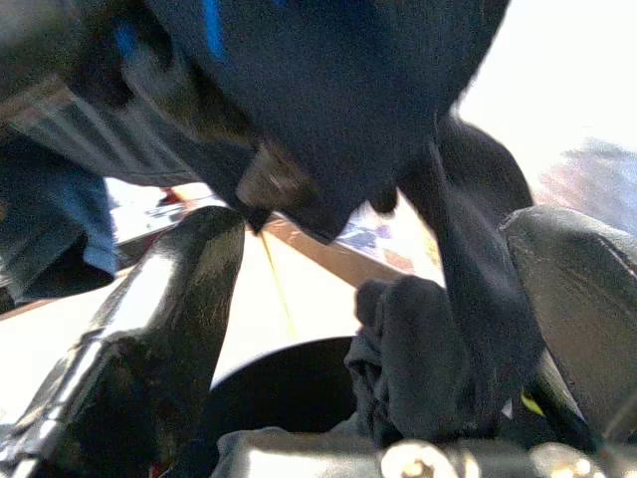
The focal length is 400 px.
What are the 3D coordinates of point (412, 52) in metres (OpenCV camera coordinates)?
(0.020, -0.036, 0.081)

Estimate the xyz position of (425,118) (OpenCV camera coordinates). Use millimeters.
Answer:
(25, -25, 89)

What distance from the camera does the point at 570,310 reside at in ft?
0.254

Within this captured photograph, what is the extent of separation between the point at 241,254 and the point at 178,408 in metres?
0.040

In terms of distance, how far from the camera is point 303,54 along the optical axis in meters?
0.084

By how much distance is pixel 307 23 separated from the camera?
8.0cm

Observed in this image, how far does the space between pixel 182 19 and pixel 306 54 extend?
0.084ft

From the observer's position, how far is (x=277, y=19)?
0.248 ft

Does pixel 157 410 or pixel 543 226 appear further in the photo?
pixel 543 226

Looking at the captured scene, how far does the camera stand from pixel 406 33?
79 millimetres

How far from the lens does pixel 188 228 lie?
80 millimetres

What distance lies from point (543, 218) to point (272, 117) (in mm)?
63

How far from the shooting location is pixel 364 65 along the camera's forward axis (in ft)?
0.269

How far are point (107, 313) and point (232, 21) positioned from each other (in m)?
0.056

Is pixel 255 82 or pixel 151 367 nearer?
pixel 151 367

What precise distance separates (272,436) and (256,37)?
0.069m

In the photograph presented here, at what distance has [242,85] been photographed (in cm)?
8.1

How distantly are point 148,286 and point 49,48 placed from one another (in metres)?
0.053

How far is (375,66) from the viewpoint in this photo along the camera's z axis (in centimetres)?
8.2

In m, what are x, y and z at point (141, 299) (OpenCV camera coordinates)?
(-0.026, 0.011, 0.061)

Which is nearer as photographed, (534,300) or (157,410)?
(157,410)
